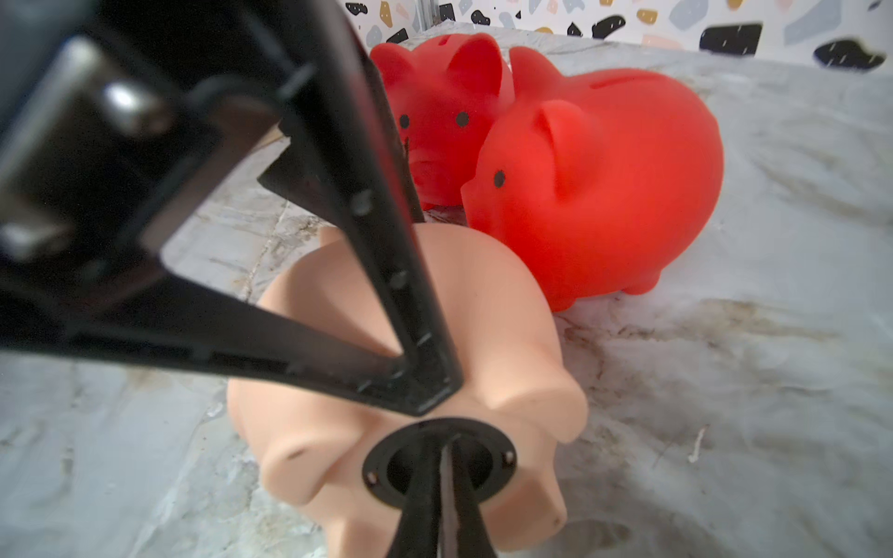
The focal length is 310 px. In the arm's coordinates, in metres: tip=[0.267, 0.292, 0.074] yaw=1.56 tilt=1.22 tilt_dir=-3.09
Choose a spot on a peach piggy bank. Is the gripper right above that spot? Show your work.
Peach piggy bank: pixel (314, 436)
Where the gripper would land: (442, 455)
Gap right in the image ≈ -0.023 m
Gap up in the image ≈ -0.005 m (as if seen from straight overhead; perspective puts the point's pixel above the landing spot)
Image right, in the arm's axes = (cos(yaw), sin(yaw)) = (cos(1.56), sin(1.56)) = (0.011, 1.000)
Image up, in the arm's axes = (-sin(yaw), cos(yaw)) = (-1.000, 0.011)
Move = gap right × image right + gap up × image up = -0.023 × (0.011, 1.000) + (-0.005) × (-1.000, 0.011) = (0.005, -0.023) m
New position = tip + move = (0.267, 0.292) + (0.005, -0.023) = (0.272, 0.269) m
Length of the move = √(0.005² + (-0.023)²) = 0.024 m
Lined up (within 0.02 m)? 0.024 ≥ 0.02, so no
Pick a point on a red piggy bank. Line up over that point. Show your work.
Red piggy bank: pixel (593, 187)
Where the gripper would land: (442, 455)
Gap right in the image ≈ 0.062 m
Gap up in the image ≈ 0.077 m
Image right, in the arm's axes = (cos(yaw), sin(yaw)) = (cos(1.56), sin(1.56)) = (0.011, 1.000)
Image up, in the arm's axes = (-sin(yaw), cos(yaw)) = (-1.000, 0.011)
Move = gap right × image right + gap up × image up = 0.062 × (0.011, 1.000) + 0.077 × (-1.000, 0.011) = (-0.076, 0.063) m
New position = tip + move = (0.267, 0.292) + (-0.076, 0.063) = (0.191, 0.355) m
Length of the move = √((-0.076)² + 0.063²) = 0.099 m
Already lined up (within 0.02 m)? 0.099 ≥ 0.02, so no
